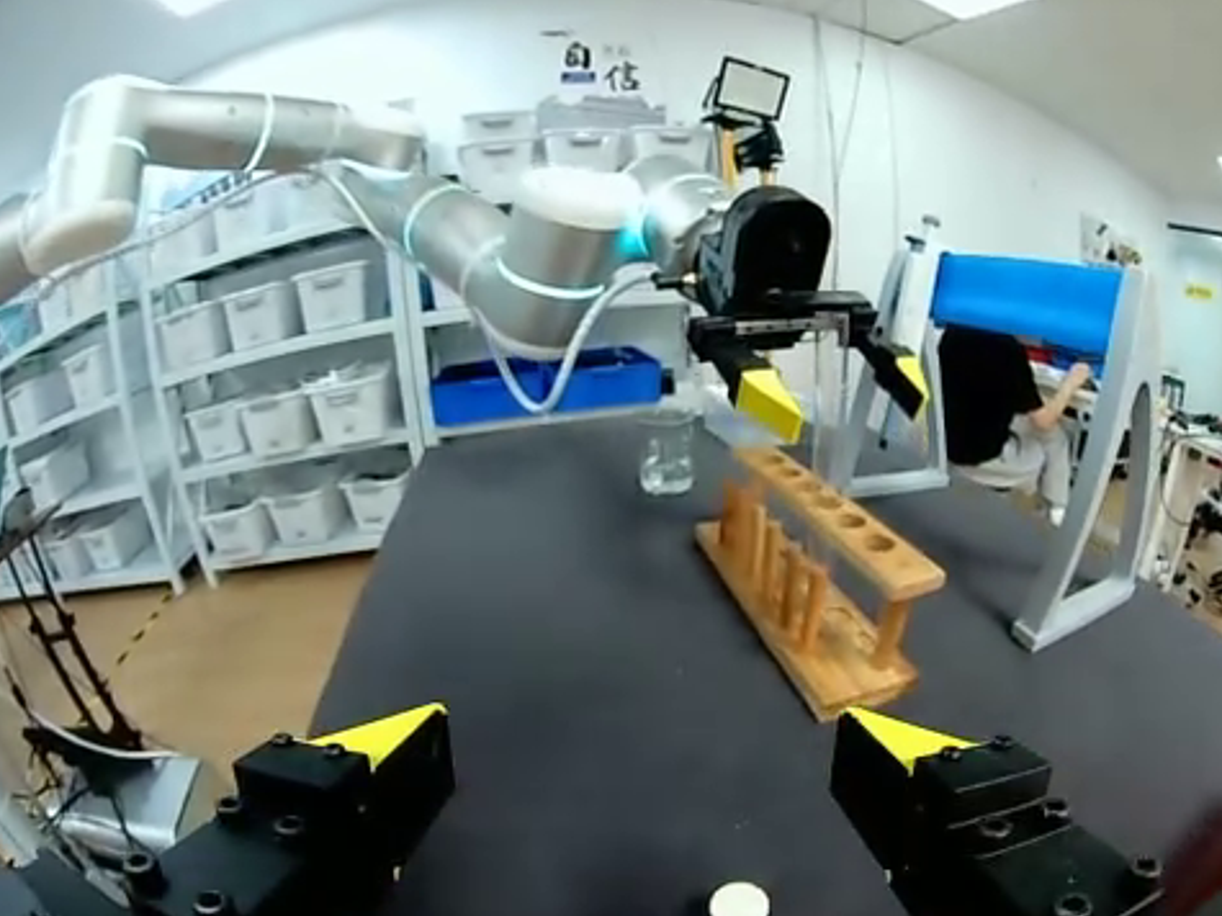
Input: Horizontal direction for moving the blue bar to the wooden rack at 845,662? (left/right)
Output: Left.
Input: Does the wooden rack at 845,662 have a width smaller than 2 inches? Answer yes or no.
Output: No.
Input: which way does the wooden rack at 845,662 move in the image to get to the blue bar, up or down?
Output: Up.
